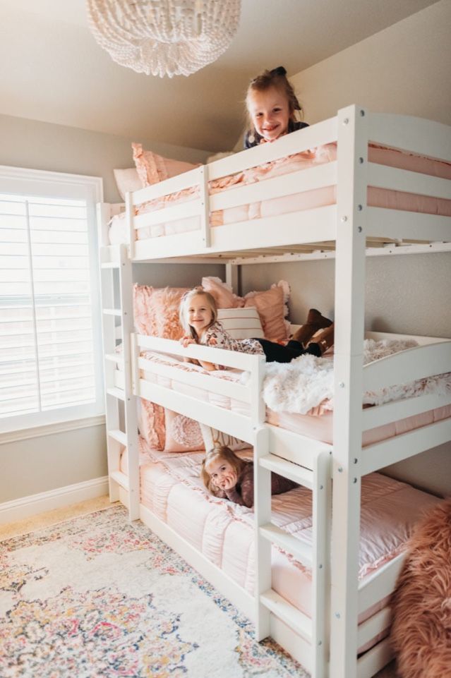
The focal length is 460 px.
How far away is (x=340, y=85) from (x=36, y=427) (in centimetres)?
261

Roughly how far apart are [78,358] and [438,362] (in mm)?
2104

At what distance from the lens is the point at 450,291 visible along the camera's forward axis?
213cm

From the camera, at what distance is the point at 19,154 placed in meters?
2.63

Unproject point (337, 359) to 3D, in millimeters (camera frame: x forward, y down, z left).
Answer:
(1386, 61, -336)

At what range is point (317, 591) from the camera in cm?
148

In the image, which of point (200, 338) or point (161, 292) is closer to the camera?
point (200, 338)

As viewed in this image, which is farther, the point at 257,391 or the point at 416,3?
the point at 416,3

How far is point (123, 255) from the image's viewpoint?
2566 mm

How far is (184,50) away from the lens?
161 centimetres

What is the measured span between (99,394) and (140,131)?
171 cm

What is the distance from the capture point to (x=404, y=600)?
1596mm

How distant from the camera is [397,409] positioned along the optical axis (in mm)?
1550

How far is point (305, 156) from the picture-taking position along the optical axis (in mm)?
1451

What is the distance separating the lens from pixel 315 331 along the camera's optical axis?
98.8 inches

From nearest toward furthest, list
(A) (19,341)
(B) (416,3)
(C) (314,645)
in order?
(C) (314,645), (B) (416,3), (A) (19,341)

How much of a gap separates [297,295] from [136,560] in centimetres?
177

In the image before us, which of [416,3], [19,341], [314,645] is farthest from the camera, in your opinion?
[19,341]

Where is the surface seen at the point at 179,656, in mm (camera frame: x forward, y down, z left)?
(1697, 1164, 168)

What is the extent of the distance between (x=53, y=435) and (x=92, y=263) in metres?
1.10

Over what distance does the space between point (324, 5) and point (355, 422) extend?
1.92 metres

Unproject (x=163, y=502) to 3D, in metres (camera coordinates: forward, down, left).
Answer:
(2.44, 0.86, 0.33)

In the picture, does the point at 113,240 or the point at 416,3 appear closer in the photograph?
the point at 416,3
